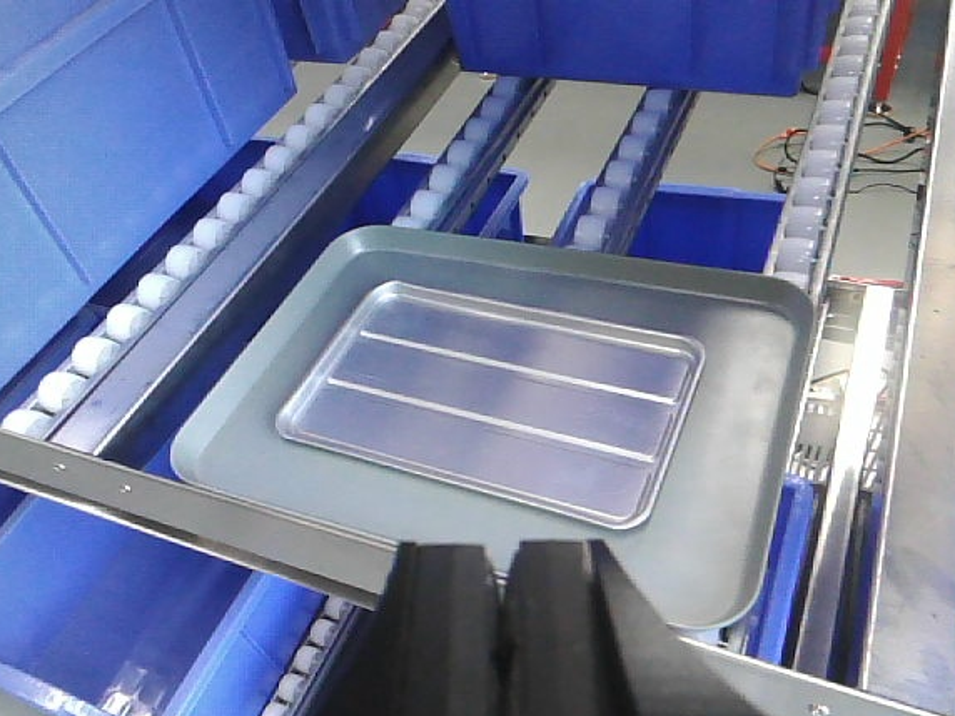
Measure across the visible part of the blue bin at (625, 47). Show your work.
True span ≈ 30.8 cm
Edge pixels: (458, 47), (818, 47)
Span in pixels = 818 - 458 = 360 px
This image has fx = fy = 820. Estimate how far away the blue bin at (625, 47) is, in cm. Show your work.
Distance from the camera = focal length * true span / span in pixels = 820 * 30.8 / 360 = 70.2 cm
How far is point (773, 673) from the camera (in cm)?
31.7
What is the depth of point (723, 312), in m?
0.500
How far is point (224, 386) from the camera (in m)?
0.504
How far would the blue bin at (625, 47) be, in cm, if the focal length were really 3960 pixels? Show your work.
Distance from the camera = focal length * true span / span in pixels = 3960 * 30.8 / 360 = 338.8 cm
